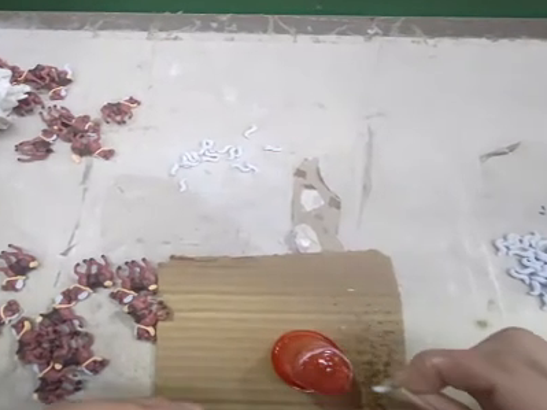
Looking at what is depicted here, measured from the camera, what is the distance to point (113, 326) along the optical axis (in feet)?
0.836

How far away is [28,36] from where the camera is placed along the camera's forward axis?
295 mm

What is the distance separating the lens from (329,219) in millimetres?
302

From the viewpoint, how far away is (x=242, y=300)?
272 millimetres

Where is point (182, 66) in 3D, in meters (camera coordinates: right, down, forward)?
(-0.067, -0.141, 0.314)

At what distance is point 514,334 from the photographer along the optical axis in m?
0.209

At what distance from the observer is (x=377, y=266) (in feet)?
0.978

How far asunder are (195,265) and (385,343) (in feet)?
0.386

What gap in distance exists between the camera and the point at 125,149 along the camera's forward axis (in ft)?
0.940

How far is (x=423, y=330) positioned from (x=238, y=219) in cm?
12.9

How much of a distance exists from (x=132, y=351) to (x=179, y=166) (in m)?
0.150

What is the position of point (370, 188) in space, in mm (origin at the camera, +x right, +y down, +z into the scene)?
(60, -16, 313)

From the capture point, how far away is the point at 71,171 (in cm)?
27.5

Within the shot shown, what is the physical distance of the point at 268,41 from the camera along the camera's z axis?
330 millimetres

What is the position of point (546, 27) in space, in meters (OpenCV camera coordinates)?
(0.207, -0.185, 0.382)
